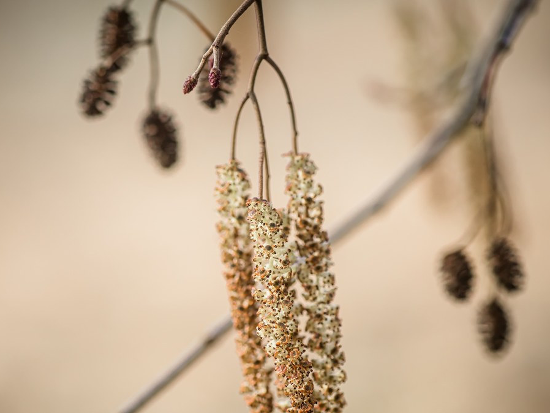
From the lens, the dark brown alder cone at pixel [223, 80] is about 14.1cm away.
The distance from the camera to point [284, 343] comes out to 10.6cm.
distance from the blurred alder cone at pixel [117, 35] to the dark brown alder cone at pixel [223, 80] is roughly 4.0cm
Comparing point [452, 268] and the blurred alder cone at pixel [117, 35], the smaller distance from the camera belongs to the blurred alder cone at pixel [117, 35].
Going straight from point [452, 268] to point [283, 320] covers 10.6cm.
Point [318, 253] lies at roughly 11.3cm from the camera.
Looking through the camera, point [283, 320] is about 10.6cm away.
